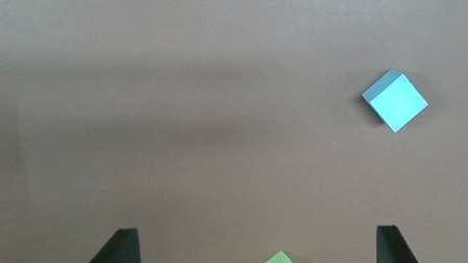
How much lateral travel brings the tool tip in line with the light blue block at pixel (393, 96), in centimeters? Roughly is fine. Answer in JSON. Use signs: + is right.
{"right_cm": 16}
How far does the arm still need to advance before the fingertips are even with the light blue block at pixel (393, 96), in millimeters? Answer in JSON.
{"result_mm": 392}
